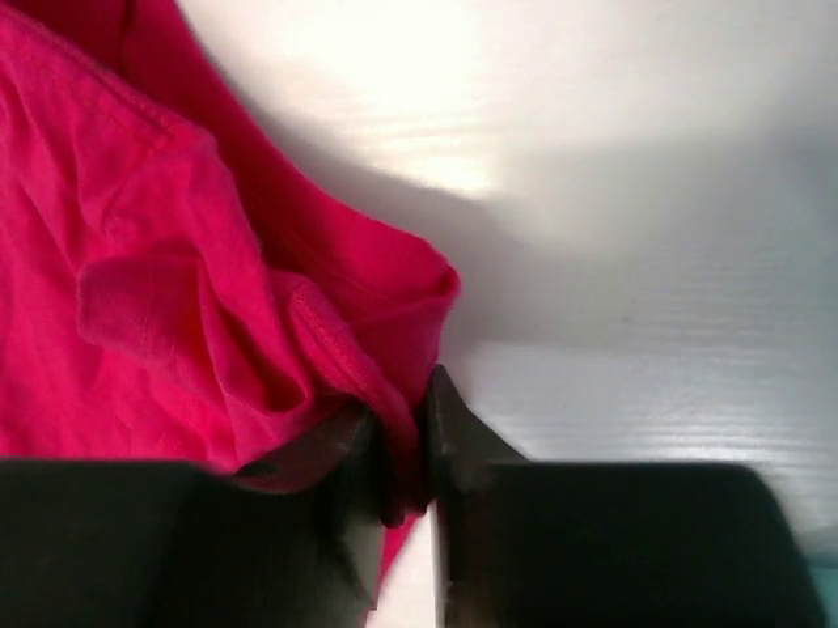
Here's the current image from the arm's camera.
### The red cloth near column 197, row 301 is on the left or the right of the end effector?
left

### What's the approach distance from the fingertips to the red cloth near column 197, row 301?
approximately 2.2 centimeters

